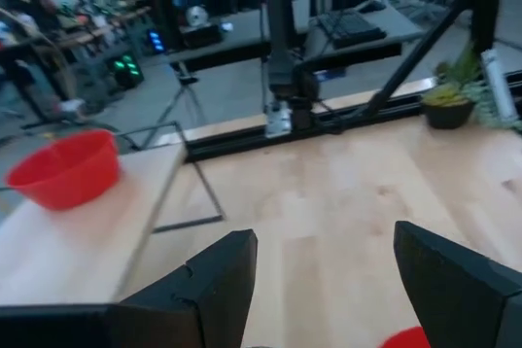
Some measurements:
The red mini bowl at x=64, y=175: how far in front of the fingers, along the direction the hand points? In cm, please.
About 20.0 cm.
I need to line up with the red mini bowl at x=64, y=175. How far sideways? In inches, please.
9.6 in to the left.
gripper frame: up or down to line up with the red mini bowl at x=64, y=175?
Down.
